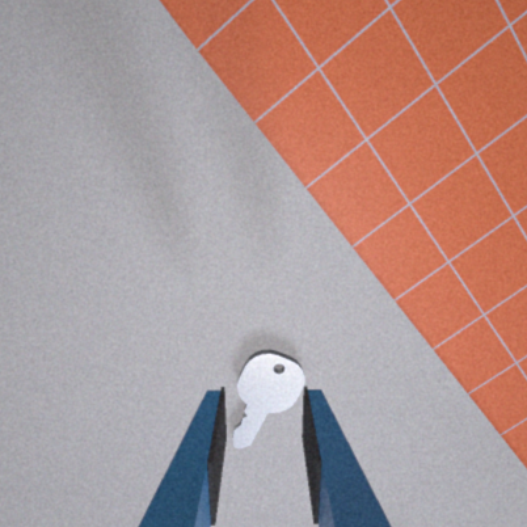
To aim the arm at the surface at (341, 362), jog it 2.6 cm to the right and 0.1 cm up.
Looking down the gripper's axis, the fingertips are behind the key by 1.9 cm.
The axial distance from the jaws to the surface at (341, 362) is 2.3 cm.
